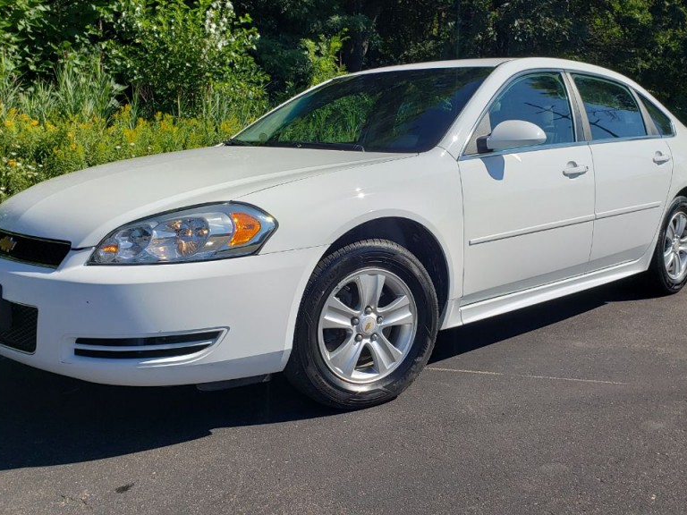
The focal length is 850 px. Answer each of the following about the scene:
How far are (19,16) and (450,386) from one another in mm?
10706

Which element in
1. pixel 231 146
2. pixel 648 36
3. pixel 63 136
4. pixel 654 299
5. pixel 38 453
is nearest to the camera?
pixel 38 453

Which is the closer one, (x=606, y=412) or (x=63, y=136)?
(x=606, y=412)

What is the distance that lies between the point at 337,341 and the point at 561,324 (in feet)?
6.89

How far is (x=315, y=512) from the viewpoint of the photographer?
114 inches

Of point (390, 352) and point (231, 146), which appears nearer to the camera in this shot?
point (390, 352)

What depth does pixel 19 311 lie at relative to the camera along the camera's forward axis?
3.46 metres

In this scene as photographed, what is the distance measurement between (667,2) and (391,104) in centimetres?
2628

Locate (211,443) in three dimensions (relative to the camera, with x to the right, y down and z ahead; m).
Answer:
(-0.54, 0.76, 3.48)

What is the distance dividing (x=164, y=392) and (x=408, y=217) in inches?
56.4

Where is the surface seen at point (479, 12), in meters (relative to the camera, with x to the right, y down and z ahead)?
(4.17, -7.52, 26.11)

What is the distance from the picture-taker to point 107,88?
1177 cm

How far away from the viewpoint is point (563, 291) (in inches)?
194

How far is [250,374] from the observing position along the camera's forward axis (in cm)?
348

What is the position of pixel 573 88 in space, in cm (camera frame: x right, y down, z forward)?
(140, -103, 515)

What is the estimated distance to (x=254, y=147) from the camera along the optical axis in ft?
15.7

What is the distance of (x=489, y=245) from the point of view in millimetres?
4295

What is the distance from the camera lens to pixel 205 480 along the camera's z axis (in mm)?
3141

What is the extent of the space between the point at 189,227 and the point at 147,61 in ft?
33.5

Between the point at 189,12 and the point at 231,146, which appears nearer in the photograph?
the point at 231,146

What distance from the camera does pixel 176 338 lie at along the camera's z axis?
3324mm

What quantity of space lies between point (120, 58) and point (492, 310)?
10489mm

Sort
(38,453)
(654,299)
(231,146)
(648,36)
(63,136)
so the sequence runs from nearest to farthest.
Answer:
1. (38,453)
2. (231,146)
3. (654,299)
4. (63,136)
5. (648,36)
